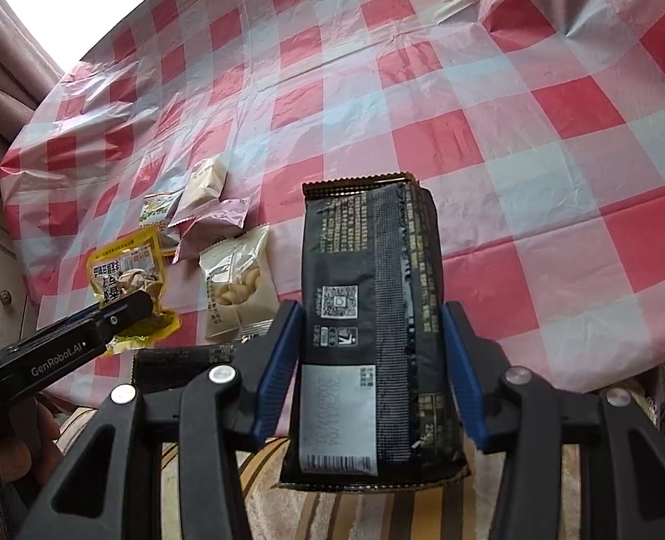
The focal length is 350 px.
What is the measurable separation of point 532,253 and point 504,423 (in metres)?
0.128

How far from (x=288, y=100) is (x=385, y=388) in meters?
0.304

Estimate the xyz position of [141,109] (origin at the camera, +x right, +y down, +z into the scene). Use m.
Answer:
(-0.323, -0.246, 0.468)

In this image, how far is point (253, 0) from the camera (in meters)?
0.380

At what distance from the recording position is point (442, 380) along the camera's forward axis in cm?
10.1

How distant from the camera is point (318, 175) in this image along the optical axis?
0.840 ft

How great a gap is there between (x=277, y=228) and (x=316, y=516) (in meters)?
0.191

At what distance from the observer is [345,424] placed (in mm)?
101

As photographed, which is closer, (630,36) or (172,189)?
(630,36)

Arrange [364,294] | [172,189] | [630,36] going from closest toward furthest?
[364,294], [630,36], [172,189]

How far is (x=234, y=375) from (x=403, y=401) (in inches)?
1.97

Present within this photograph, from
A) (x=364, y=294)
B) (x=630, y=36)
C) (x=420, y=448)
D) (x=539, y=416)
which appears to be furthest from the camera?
(x=630, y=36)

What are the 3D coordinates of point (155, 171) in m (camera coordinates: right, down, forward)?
(-0.225, -0.113, 0.386)

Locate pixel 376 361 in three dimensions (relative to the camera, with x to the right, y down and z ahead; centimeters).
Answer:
(1.3, 2.9, 10.7)

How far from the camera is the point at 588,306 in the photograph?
14.1cm

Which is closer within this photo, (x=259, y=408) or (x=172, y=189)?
(x=259, y=408)

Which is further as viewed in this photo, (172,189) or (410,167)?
(172,189)

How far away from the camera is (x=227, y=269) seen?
23.4 centimetres

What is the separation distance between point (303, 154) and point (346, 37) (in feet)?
0.555

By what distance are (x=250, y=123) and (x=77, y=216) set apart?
357 millimetres

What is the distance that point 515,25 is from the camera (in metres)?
0.220

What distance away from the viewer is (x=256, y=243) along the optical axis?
0.783 ft

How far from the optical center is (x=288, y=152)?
0.928 feet
